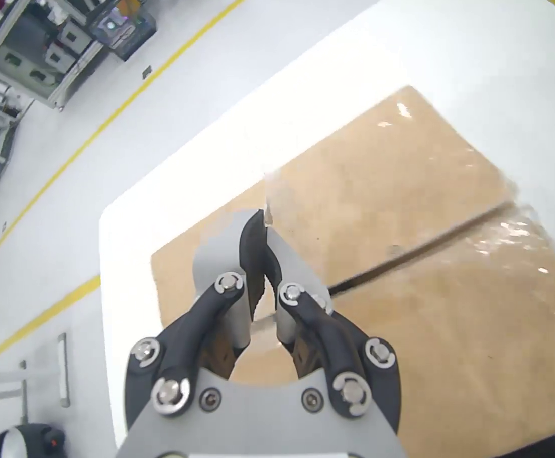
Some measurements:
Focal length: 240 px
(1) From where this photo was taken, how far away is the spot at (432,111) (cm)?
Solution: About 18.1 centimetres
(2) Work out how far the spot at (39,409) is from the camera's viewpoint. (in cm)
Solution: About 150.7 centimetres
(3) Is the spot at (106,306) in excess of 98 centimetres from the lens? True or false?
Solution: False
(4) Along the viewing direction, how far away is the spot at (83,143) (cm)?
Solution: About 217.4 centimetres
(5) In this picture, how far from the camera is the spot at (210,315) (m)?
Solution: About 0.088 metres
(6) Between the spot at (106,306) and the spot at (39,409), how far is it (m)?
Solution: About 2.027 metres
